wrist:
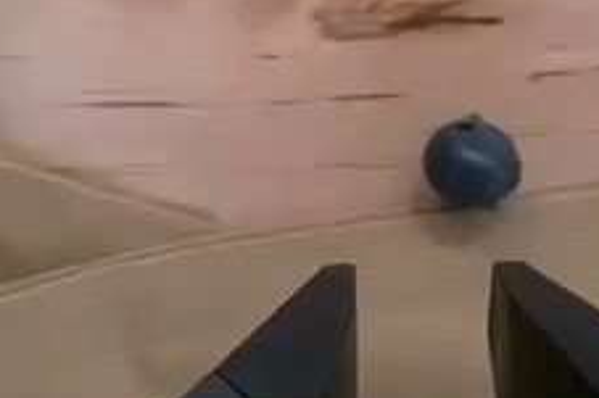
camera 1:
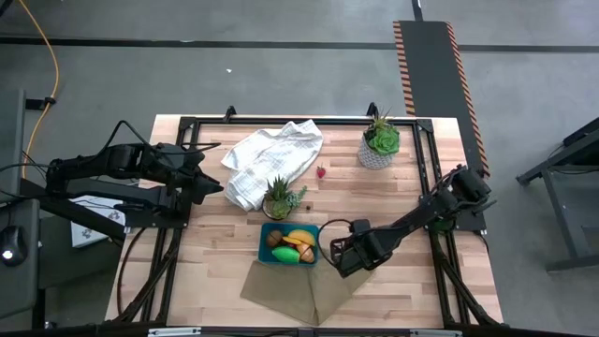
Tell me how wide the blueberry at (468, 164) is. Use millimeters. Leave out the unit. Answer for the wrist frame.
15
